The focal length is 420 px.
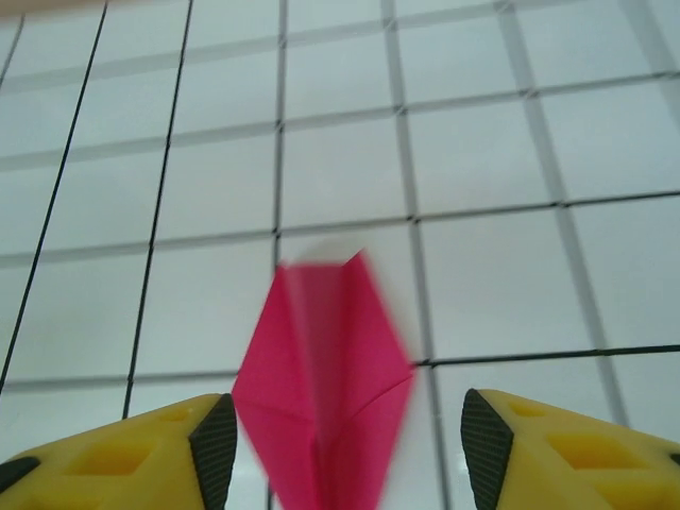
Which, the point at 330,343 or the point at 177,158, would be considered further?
the point at 177,158

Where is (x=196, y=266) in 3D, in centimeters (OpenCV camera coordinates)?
(-10.6, 0.5, 30.9)

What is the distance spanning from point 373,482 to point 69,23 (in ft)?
1.746

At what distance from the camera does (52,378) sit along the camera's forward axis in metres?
0.291

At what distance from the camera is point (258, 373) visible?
0.887 ft

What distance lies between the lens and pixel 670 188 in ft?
0.913

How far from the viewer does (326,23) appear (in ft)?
1.272

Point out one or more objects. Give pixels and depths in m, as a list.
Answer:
- plane [324, 384]: 0.262 m

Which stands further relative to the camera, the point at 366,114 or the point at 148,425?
the point at 366,114

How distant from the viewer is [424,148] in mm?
319

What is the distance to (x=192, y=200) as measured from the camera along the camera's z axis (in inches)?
13.07

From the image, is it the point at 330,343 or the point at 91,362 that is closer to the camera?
the point at 330,343

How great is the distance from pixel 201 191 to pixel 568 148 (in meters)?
0.279

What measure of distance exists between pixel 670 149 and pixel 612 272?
0.349ft

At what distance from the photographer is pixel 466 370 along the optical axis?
0.253 m

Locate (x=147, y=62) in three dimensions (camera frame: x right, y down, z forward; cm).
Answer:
(-18.7, -19.2, 40.4)

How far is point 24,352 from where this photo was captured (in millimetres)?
302

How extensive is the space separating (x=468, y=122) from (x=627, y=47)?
14.2 centimetres
